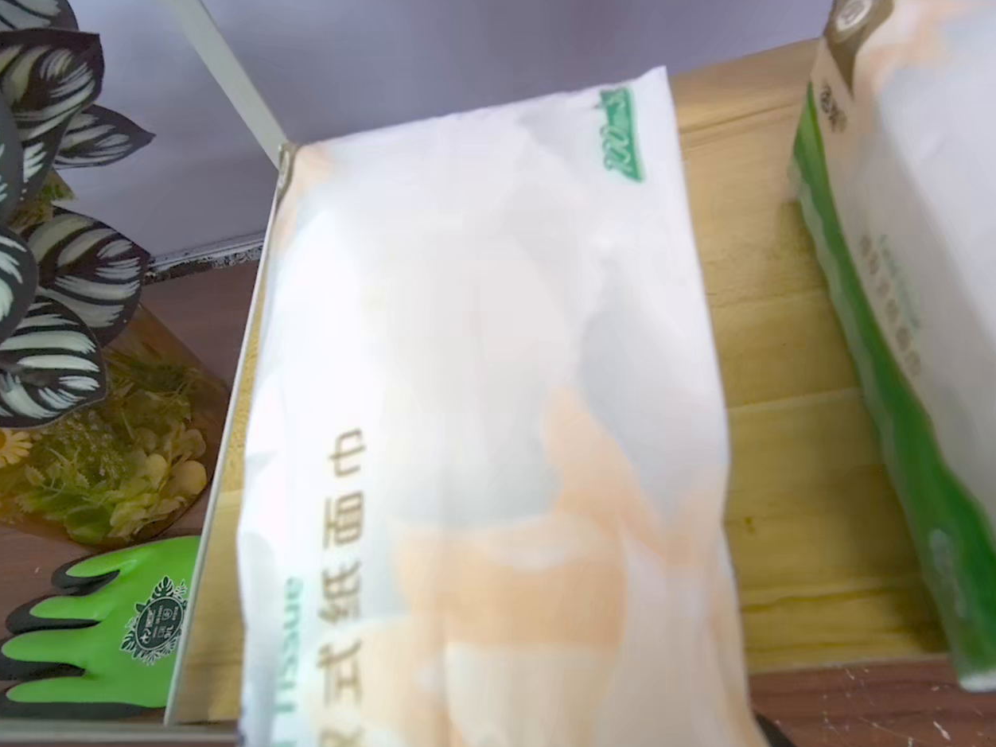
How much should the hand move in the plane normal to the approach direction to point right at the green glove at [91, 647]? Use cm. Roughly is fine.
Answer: Left 24 cm and down 16 cm.
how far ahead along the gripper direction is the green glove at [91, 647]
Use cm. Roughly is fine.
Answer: Around 15 cm.
